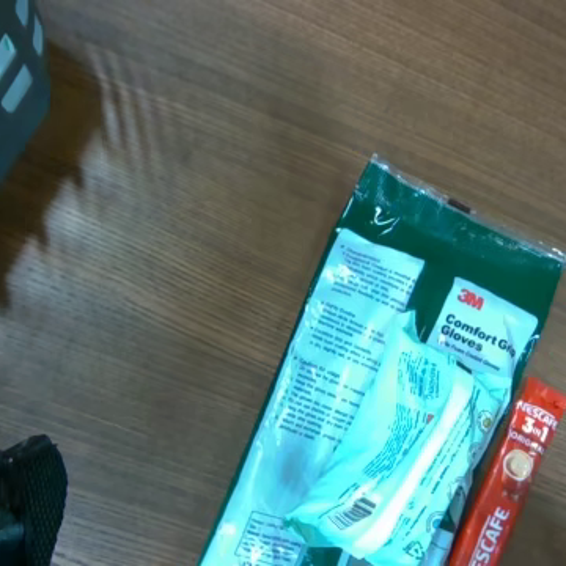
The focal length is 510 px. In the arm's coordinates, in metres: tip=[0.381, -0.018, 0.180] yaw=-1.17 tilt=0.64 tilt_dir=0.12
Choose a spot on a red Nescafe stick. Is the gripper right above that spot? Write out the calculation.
Red Nescafe stick: at (538, 409)
Going straight down, the gripper lands at: (284, 399)
Error right in the picture ≈ 0.151 m
Error up in the picture ≈ -0.008 m
Picture right, in the arm's axes = (cos(yaw), sin(yaw)) = (cos(-1.17), sin(-1.17)) = (0.390, -0.921)
Picture up, in the arm's axes = (-sin(yaw), cos(yaw)) = (0.921, 0.390)
Move = error right × picture right + error up × picture up = 0.151 × (0.390, -0.921) + (-0.008) × (0.921, 0.390) = (0.052, -0.142) m
Target = tip + move = (0.381, -0.018) + (0.052, -0.142) = (0.433, -0.160) m
Distance to move = √(0.052² + (-0.142)²) = 0.151 m
Lined up (within 0.02 m)? 0.151 ≥ 0.02, so no
